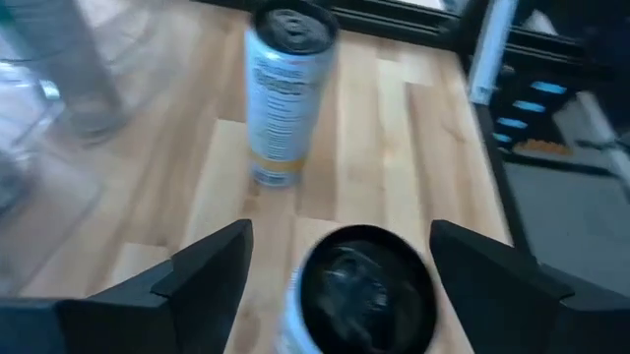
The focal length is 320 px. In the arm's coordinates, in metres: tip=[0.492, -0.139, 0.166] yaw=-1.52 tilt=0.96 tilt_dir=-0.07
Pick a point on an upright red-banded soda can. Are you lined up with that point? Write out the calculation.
Upright red-banded soda can: pixel (363, 293)
Spot straight below the gripper: (335, 254)
Offset right in the picture ≈ 0.010 m
Offset up in the picture ≈ -0.015 m
Picture right, in the arm's axes = (cos(yaw), sin(yaw)) = (cos(-1.52), sin(-1.52)) = (0.051, -0.999)
Picture up, in the arm's axes = (-sin(yaw), cos(yaw)) = (0.999, 0.051)
Move = offset right × picture right + offset up × picture up = 0.010 × (0.051, -0.999) + (-0.015) × (0.999, 0.051) = (-0.014, -0.011) m
Target = tip + move = (0.492, -0.139) + (-0.014, -0.011) = (0.478, -0.150) m
Length of the move = √((-0.014)² + (-0.011)²) = 0.018 m
Lined up (within 0.02 m)? 0.018 < 0.02, so yes
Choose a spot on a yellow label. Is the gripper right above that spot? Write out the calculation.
Yellow label: pixel (277, 164)
Spot straight below the gripper: (335, 254)
Offset right in the picture ≈ -0.025 m
Offset up in the picture ≈ 0.120 m
Picture right, in the arm's axes = (cos(yaw), sin(yaw)) = (cos(-1.52), sin(-1.52)) = (0.051, -0.999)
Picture up, in the arm's axes = (-sin(yaw), cos(yaw)) = (0.999, 0.051)
Move = offset right × picture right + offset up × picture up = -0.025 × (0.051, -0.999) + 0.120 × (0.999, 0.051) = (0.119, 0.031) m
Target = tip + move = (0.492, -0.139) + (0.119, 0.031) = (0.611, -0.108) m
Length of the move = √(0.119² + 0.031²) = 0.123 m
Lined up (within 0.02 m)? 0.123 ≥ 0.02, so no
